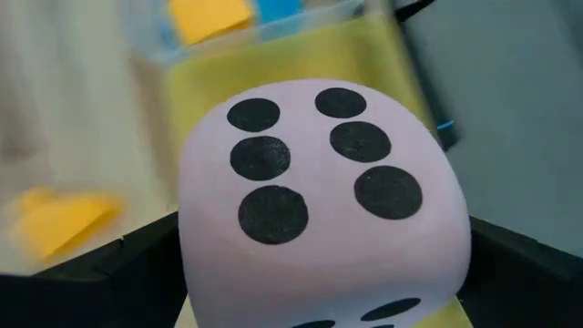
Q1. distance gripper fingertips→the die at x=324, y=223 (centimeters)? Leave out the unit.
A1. 3.8

